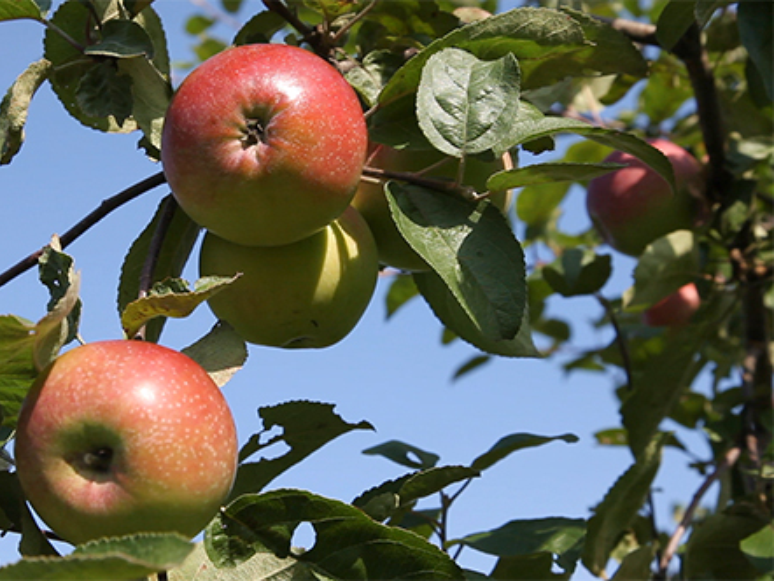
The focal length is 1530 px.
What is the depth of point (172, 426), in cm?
47.9
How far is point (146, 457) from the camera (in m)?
0.476
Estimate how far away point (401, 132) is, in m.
0.580
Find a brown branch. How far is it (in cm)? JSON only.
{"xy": [34, 259], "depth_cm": 58.0}
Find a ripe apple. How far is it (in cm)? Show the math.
Pixel: (125, 443)
Edge pixels: (16, 441), (235, 443)
Size in the image = √((235 - 16)² + (443 - 441)²) = 219 px
Real size ≈ 6.9 cm
Depth = focal length × real size / size in the image = 1530 × 6.9 / 219 = 48.2 cm
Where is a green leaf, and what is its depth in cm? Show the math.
Pixel: (466, 254)
Edge pixels: (398, 182), (520, 326)
Size in the image = √((520 - 398)² + (326 - 182)²) = 189 px
Real size ≈ 6.6 cm
Depth = focal length × real size / size in the image = 1530 × 6.6 / 189 = 53.4 cm
